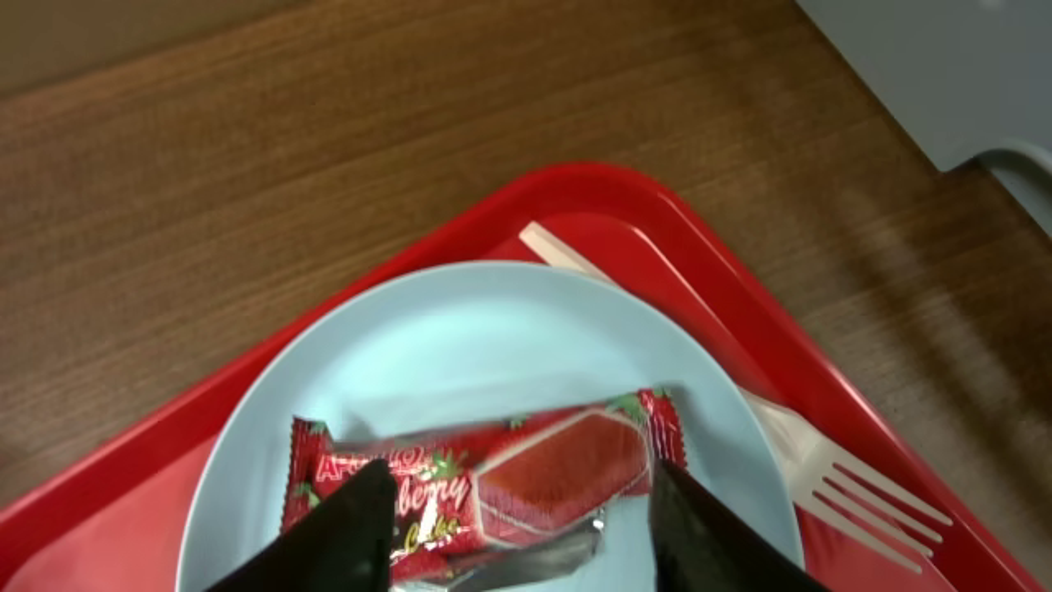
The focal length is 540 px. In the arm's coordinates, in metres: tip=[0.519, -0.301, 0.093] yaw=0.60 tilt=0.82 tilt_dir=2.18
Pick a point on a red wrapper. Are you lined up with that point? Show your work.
Red wrapper: at (505, 479)
Going straight down, the gripper lands at: (526, 490)
Error right in the picture ≈ -0.007 m
Error up in the picture ≈ 0.004 m
Picture right, in the arm's axes = (cos(yaw), sin(yaw)) = (cos(0.60), sin(0.60)) = (0.825, 0.565)
Picture up, in the arm's axes = (-sin(yaw), cos(yaw)) = (-0.565, 0.825)
Move = error right · picture right + error up · picture up = -0.007 · (0.825, 0.565) + 0.004 · (-0.565, 0.825) = (-0.008, -0.001) m
New position = tip + move = (0.519, -0.301) + (-0.008, -0.001) = (0.511, -0.302) m
Length of the move = √((-0.008)² + (-0.001)²) = 0.008 m
Lined up (within 0.02 m)? 0.008 < 0.02, so yes
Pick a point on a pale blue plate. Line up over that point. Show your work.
Pale blue plate: at (472, 342)
Going straight down, the gripper lands at: (526, 490)
Error right in the picture ≈ -0.021 m
Error up in the picture ≈ 0.052 m
Picture right, in the arm's axes = (cos(yaw), sin(yaw)) = (cos(0.60), sin(0.60)) = (0.825, 0.565)
Picture up, in the arm's axes = (-sin(yaw), cos(yaw)) = (-0.565, 0.825)
Move = error right · picture right + error up · picture up = -0.021 · (0.825, 0.565) + 0.052 · (-0.565, 0.825) = (-0.047, 0.031) m
New position = tip + move = (0.519, -0.301) + (-0.047, 0.031) = (0.472, -0.270) m
Length of the move = √((-0.047)² + 0.031²) = 0.056 m
Lined up to begin with (within 0.02 m)? 0.056 ≥ 0.02, so no
